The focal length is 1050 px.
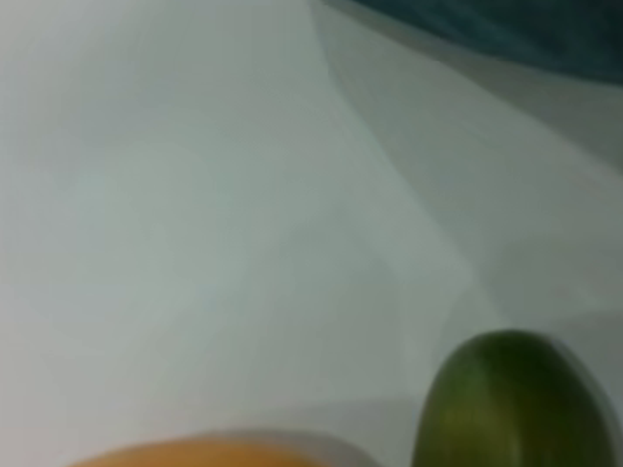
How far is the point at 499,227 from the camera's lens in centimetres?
24.4

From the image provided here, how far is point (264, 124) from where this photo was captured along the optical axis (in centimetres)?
25.5

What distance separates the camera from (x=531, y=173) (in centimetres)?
24.6

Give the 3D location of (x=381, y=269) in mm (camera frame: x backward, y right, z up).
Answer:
(-245, 16, -8)

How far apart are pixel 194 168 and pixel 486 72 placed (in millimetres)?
73

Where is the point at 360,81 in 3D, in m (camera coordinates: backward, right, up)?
(-0.256, 0.012, 0.037)

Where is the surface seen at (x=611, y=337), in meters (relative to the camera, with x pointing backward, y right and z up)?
(-0.235, 0.067, -0.023)

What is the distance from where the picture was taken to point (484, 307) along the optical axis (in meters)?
0.24

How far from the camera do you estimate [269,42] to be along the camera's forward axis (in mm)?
260

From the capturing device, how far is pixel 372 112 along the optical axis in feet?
0.83

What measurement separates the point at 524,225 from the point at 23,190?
118 mm

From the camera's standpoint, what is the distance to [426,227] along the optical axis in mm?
246

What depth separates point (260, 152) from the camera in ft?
0.83

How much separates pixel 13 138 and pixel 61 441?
0.243 ft

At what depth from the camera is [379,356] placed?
0.24m

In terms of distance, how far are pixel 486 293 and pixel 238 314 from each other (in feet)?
0.19

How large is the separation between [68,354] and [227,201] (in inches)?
2.00

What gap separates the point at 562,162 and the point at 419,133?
3.4cm
